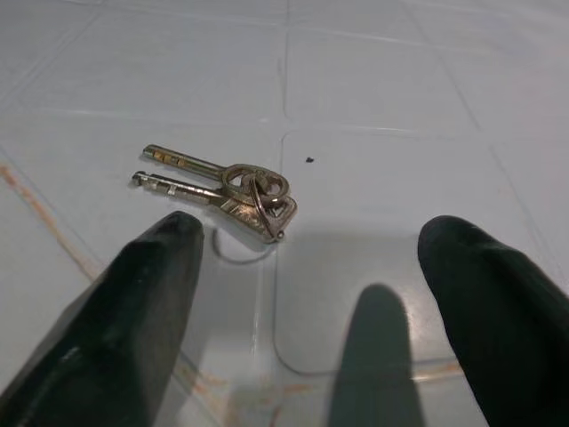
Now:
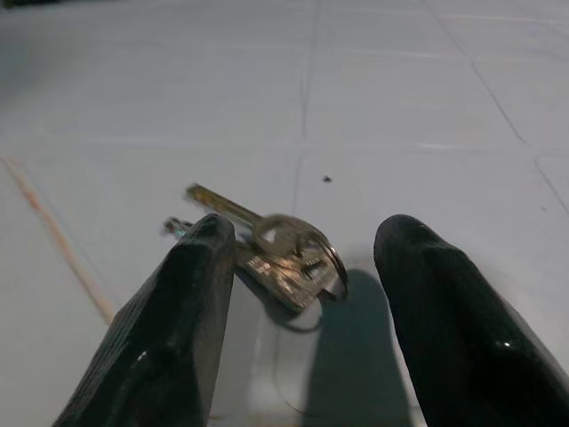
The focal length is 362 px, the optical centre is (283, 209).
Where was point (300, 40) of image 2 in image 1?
[273, 17]
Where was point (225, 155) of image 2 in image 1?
[208, 132]
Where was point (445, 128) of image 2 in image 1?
[414, 114]
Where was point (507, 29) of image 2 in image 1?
[465, 21]
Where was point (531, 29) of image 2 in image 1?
[485, 23]
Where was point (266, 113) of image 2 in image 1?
[246, 91]
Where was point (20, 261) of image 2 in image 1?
[3, 236]
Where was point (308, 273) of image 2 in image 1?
moved
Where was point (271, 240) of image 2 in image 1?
moved
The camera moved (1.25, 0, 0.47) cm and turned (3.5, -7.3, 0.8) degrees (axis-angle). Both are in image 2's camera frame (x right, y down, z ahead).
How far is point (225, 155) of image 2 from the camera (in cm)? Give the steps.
Same point in image 1: (208, 132)
Lens distortion: small
Corrected for the turn = (208, 132) rotated by (-3.5, 7.3, -0.8) degrees = (255, 157)
Disparity in x = 255 - 225 = 30 px
Pixels from centre = 255 - 283 = -28 px
Depth = (focal length * move right - pixels from centre * move ahead) / disparity = (362 * 1.25 - (-28) * 0.47) / 30 = (452.5 - (-13.16)) / 30 = 465.66 / 30 = 15.5 cm
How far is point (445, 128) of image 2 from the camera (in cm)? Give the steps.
Same point in image 1: (414, 114)
Lens distortion: small
Corrected for the turn = (414, 114) rotated by (-3.5, 7.3, -0.8) degrees = (465, 130)
Disparity in x = 465 - 445 = 20 px
Pixels from centre = 465 - 283 = 182 px
Depth = (focal length * move right - pixels from centre * move ahead) / disparity = (362 * 1.25 - 182 * 0.47) / 20 = (452.5 - 85.54) / 20 = 366.96 / 20 = 18.3 cm
